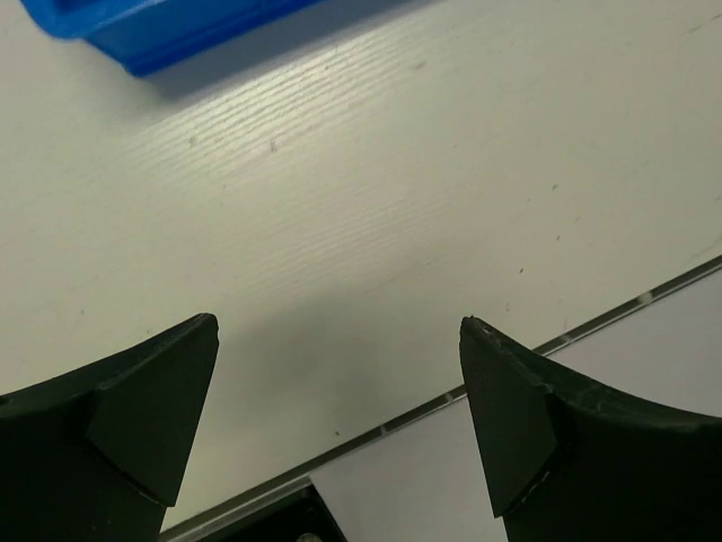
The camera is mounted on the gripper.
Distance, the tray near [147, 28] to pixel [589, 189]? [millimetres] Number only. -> 280
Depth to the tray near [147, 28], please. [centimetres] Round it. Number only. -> 21
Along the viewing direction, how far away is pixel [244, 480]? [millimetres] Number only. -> 310
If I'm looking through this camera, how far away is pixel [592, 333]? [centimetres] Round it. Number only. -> 32
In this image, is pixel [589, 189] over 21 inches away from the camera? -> no
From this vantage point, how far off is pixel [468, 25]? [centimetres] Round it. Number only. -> 27
